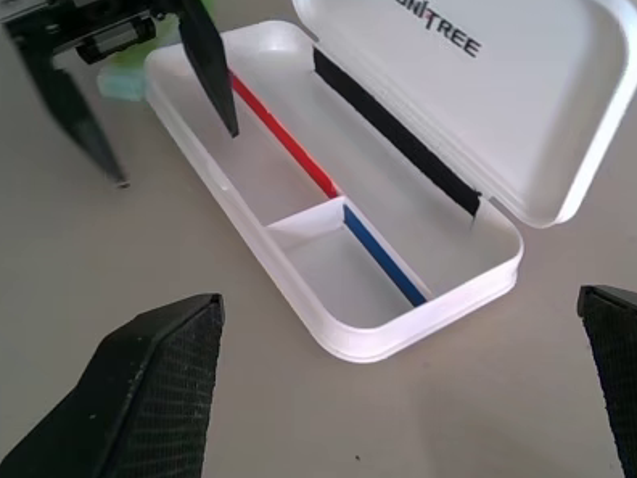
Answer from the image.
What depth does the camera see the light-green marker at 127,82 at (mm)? About 321 mm
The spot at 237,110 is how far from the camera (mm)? About 319 mm
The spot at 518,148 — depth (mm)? About 241 mm
